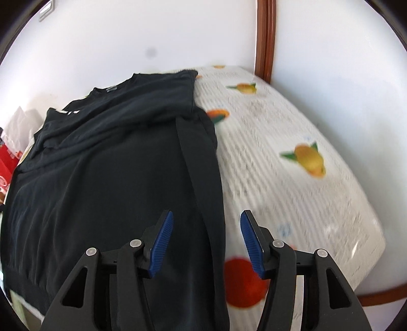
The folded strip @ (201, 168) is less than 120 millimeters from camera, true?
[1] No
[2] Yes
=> 1
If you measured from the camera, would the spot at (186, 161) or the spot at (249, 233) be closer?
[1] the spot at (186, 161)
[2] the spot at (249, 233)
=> 2
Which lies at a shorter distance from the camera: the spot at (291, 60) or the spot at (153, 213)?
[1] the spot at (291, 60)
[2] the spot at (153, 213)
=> 2
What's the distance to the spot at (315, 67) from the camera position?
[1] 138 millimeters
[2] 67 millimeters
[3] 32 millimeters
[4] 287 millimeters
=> 4
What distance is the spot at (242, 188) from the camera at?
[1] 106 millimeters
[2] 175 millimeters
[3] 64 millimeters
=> 2
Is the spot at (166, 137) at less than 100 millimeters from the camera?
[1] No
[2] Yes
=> 1
